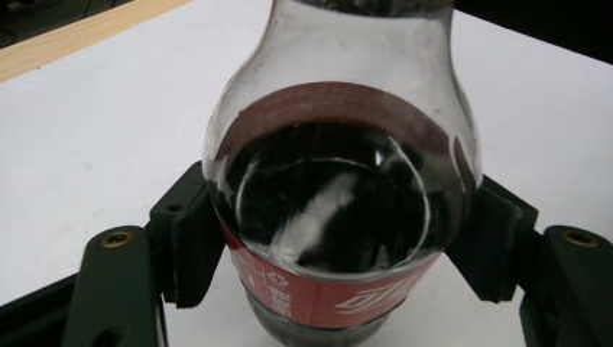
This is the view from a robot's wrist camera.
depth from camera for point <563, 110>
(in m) 0.277 m
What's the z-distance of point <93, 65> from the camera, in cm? 29.6 cm
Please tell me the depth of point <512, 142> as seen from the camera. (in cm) 25.5 cm
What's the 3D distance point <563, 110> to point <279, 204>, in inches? 12.6 in
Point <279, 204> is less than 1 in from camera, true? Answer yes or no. no
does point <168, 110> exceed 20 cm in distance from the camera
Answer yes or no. yes
